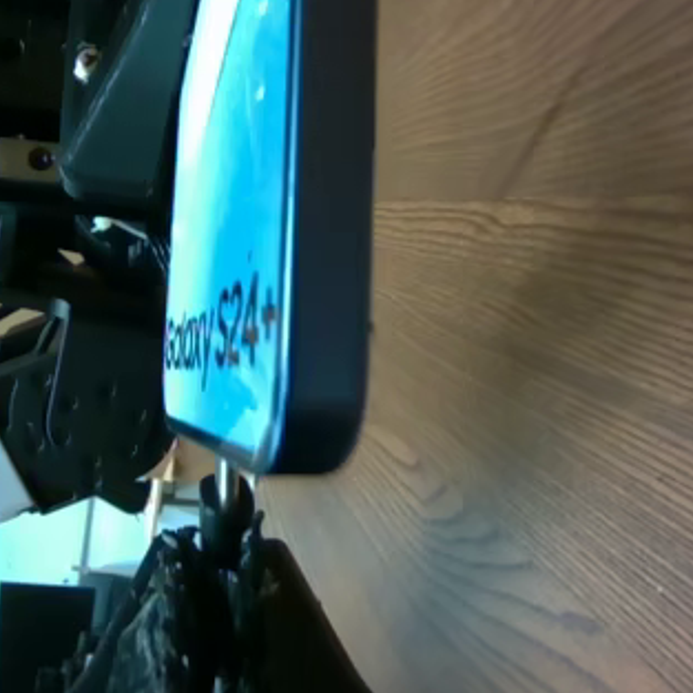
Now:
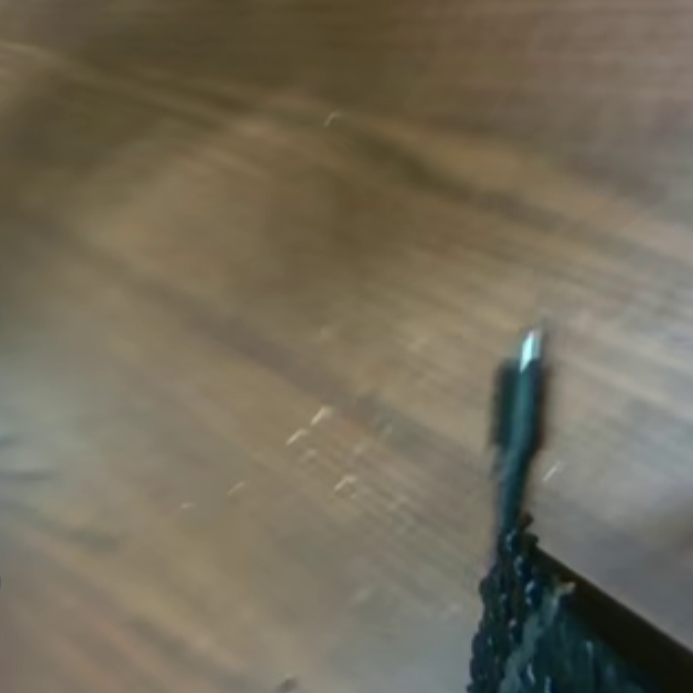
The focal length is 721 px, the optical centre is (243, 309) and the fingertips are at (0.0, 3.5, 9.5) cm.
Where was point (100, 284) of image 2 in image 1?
[564, 392]
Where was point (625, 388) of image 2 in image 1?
out of view
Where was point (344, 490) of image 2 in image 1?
out of view
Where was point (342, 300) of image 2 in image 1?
out of view
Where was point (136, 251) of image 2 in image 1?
[593, 359]
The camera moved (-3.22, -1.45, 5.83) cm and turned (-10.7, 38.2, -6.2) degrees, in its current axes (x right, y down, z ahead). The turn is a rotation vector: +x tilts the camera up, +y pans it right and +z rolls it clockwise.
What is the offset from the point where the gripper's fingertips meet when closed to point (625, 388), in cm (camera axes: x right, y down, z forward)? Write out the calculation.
Match in image 1: out of view, so can't triangulate
Depth ≈ 15.4 cm
Right of the camera = (x - centre x) * depth / focal length = (625 - 243) * 15.4 / 721 = 8.2 cm
Down from the camera = (y - centre y) * depth / focal length = (388 - 309) * 15.4 / 721 = 1.7 cm
From the fingertips = (right, down, depth) - fingertips = (8.2, 1.7, 15.4) - (0.0, 3.5, 9.5) = (8.2, -1.8, 5.9) cm
Between the fingers? no
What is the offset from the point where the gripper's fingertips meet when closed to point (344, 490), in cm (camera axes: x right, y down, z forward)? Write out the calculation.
Match in image 1: out of view, so can't triangulate
Depth ≈ 19.4 cm
Right of the camera = (x - centre x) * depth / focal length = (344 - 243) * 19.4 / 721 = 2.7 cm
Down from the camera = (y - centre y) * depth / focal length = (490 - 309) * 19.4 / 721 = 4.9 cm
From the fingertips = (right, down, depth) - fingertips = (2.7, 4.9, 19.4) - (0.0, 3.5, 9.5) = (2.7, 1.4, 9.9) cm
Between the fingers? no
